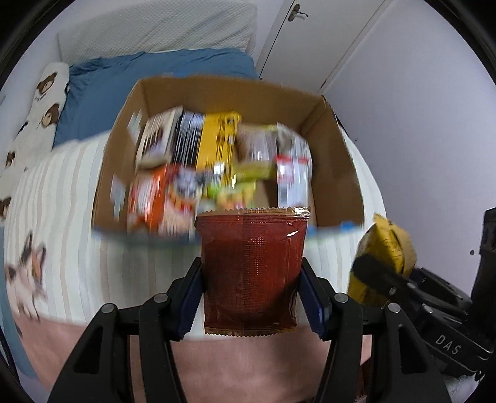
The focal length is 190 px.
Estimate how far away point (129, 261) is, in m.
0.232
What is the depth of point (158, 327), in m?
0.056
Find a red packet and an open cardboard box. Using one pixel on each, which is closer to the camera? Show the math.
Red packet: pixel (250, 273), depth: about 9.5 cm
Open cardboard box: pixel (337, 155), depth: about 29.0 cm
Compare the depths: 9.5 < 29.0
Closer to the camera: red packet
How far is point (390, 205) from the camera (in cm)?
130.6
